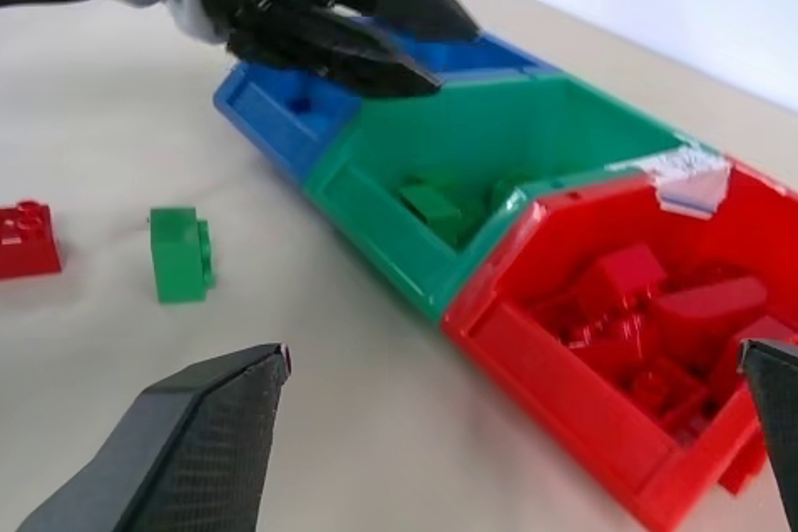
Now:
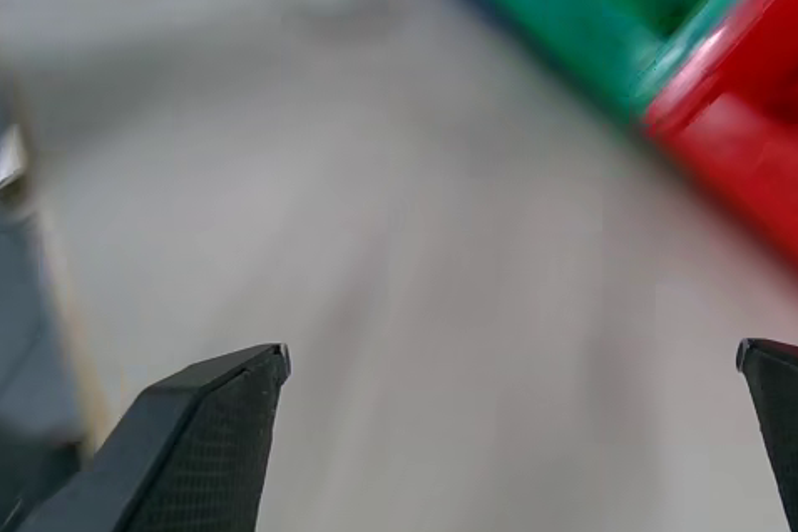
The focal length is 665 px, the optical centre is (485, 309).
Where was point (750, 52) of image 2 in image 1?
[527, 266]
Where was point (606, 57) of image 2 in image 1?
[406, 264]
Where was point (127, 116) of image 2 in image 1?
out of view
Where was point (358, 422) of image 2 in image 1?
out of view
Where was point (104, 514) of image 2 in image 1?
on the gripper
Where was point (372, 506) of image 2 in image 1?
out of view
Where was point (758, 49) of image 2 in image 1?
[534, 263]
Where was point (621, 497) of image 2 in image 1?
out of view
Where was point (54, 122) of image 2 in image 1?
out of view
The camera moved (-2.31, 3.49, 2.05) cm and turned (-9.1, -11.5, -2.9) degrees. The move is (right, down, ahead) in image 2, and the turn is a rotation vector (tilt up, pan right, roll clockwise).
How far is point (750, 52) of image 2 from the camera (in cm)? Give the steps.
Same point in image 1: (527, 266)
Lens distortion: small
Without the rotation = (527, 266) rotated by (9.1, 11.5, 2.9) degrees = (673, 160)
Shift in y = 160 − 52 = 108 px
Pixels from centre = 160 − 309 = -149 px
Depth = (focal length × move down − pixels from centre × move ahead) / shift = (665 × 3.49 − (-149) × 2.05) / 108 = (2320.85 − (-305.45)) / 108 = 2626.3 / 108 = 24.3 cm
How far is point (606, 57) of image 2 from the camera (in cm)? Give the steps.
Same point in image 1: (406, 264)
Lens distortion: small
Without the rotation = (406, 264) rotated by (9.1, 11.5, 2.9) degrees = (545, 155)
Shift in y = 155 − 57 = 98 px
Pixels from centre = 155 − 309 = -154 px
Depth = (focal length × move down − pixels from centre × move ahead) / shift = (665 × 3.49 − (-154) × 2.05) / 98 = (2320.85 − (-315.7)) / 98 = 2636.55 / 98 = 26.9 cm
